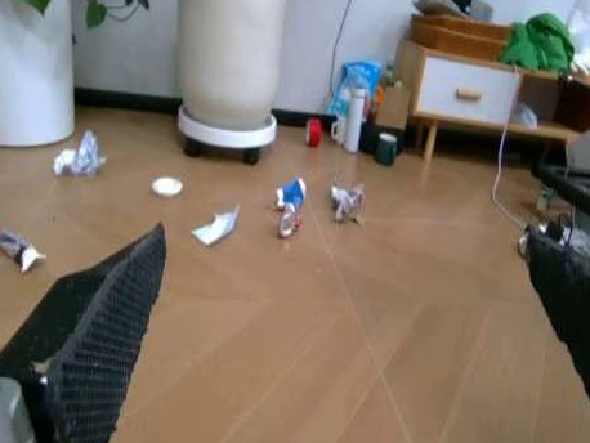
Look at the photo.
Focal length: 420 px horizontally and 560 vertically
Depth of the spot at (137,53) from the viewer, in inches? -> around 74.9 in
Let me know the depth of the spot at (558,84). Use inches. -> around 88.9 in
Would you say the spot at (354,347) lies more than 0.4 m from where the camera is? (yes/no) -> yes
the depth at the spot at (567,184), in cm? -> around 147.5 cm
